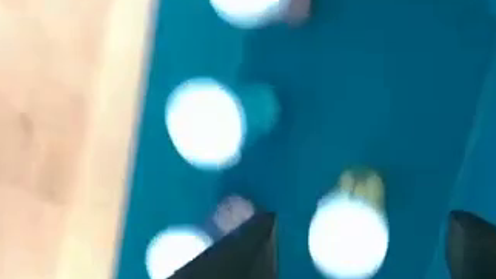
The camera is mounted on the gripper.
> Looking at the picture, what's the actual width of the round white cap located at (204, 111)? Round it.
3 cm.
